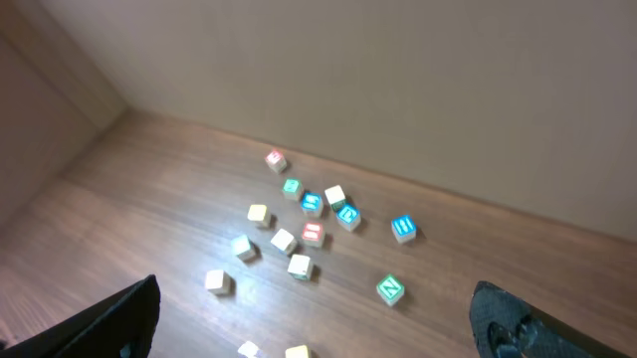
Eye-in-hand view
Q1. Along the gripper's pointing direction, would the green-lettered cube at [390, 288] lie beyond a 10 cm advance?
A1. Yes.

Q2. Left/right offset of the green-lettered cube at [390, 288] with respect to the end effector?
A2. Right: 10.8 cm.

